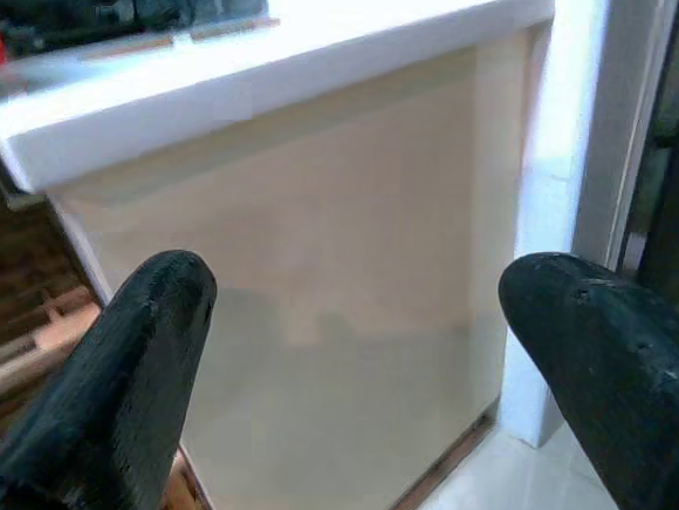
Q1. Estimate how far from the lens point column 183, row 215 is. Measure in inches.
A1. 13.4in

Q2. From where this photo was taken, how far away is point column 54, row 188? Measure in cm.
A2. 27.3cm

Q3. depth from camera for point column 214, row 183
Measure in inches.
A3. 13.6in

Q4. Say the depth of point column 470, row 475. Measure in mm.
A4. 887mm

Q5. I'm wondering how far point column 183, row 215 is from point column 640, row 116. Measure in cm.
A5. 56.5cm

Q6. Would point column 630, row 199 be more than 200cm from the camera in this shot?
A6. no

